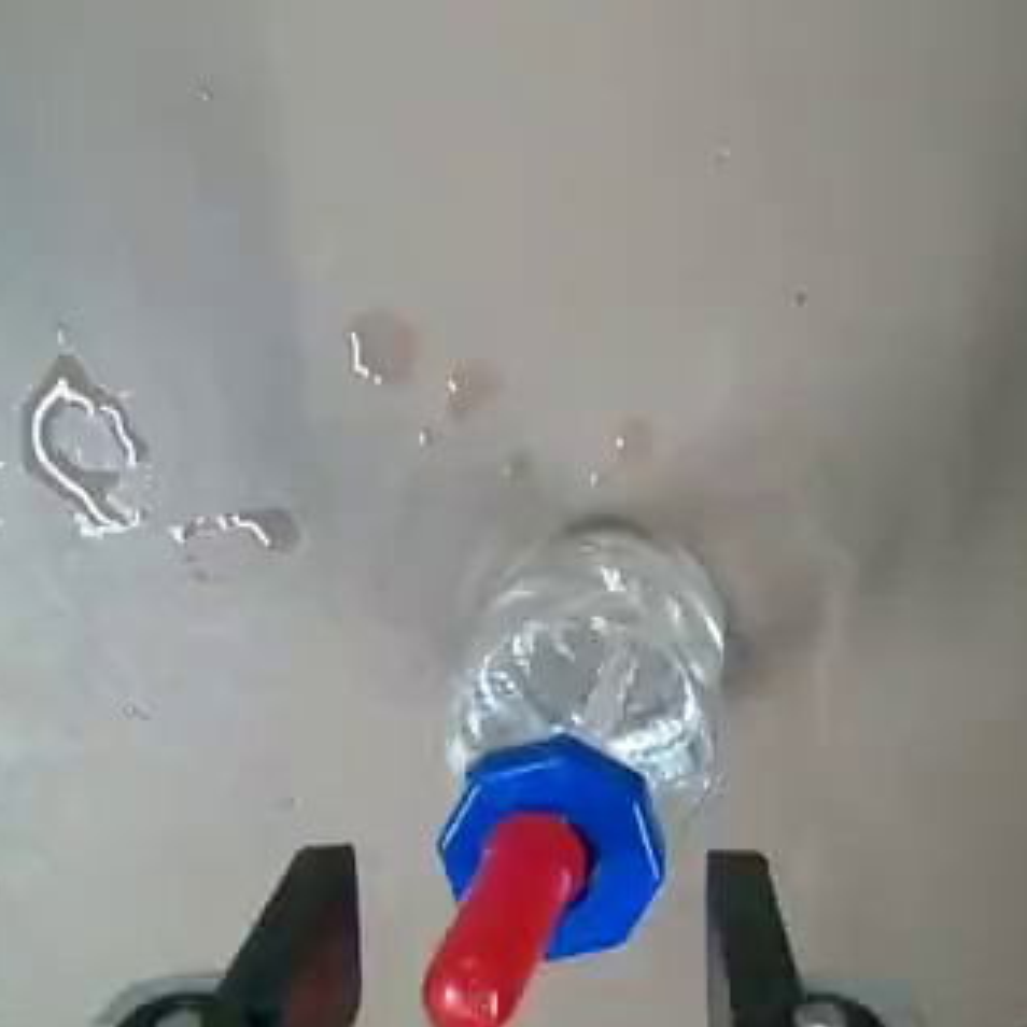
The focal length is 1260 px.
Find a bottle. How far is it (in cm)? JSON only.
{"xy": [589, 679], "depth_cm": 22.8}
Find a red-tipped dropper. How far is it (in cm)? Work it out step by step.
Pixel: (524, 883)
Edges: (459, 905), (545, 948)
Span in pixels = √((545 - 459)² + (948 - 905)²) = 96 px
Physical span ≈ 1.3 cm
Distance = focal length × physical span / span in pixels = 1260 × 1.3 / 96 = 17.1 cm
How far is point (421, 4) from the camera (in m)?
0.275
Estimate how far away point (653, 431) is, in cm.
29.0
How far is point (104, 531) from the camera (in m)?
0.309
